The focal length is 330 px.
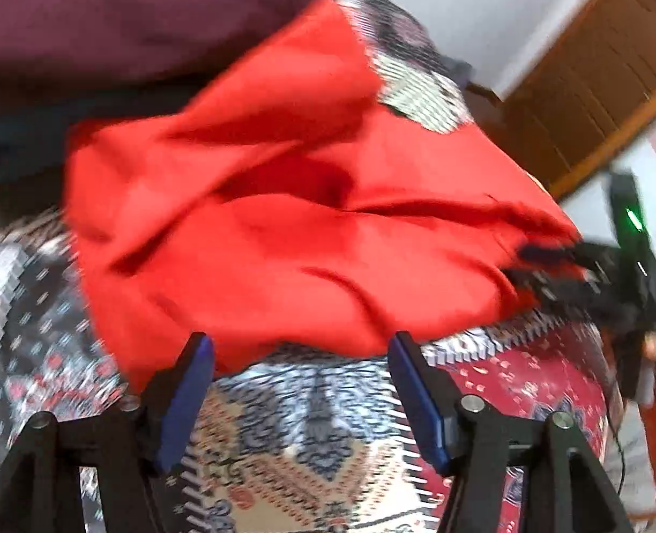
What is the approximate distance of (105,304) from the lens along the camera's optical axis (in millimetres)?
156

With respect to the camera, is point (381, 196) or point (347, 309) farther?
point (381, 196)

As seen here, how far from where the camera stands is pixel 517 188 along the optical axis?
1.044 ft

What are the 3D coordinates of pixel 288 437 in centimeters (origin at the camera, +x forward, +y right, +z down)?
(19.3, -2.4, 11.1)

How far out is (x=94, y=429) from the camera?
0.060 m

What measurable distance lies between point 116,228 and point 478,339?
0.289 m

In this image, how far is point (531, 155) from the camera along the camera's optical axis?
1697mm

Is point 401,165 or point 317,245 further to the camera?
point 401,165

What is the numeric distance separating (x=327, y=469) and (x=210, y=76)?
260 millimetres

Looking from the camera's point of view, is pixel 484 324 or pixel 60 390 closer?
pixel 60 390

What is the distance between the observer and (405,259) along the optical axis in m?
0.244

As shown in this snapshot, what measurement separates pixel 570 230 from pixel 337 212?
0.897 ft

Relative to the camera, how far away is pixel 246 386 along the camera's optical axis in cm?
19.9

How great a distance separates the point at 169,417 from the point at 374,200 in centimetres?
23.2

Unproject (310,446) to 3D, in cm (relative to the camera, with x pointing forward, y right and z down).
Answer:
(19.3, -1.0, 11.7)

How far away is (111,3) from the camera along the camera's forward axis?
99 millimetres

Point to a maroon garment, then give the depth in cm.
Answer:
(97, 10), 9.5 cm

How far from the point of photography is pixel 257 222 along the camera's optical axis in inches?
8.40
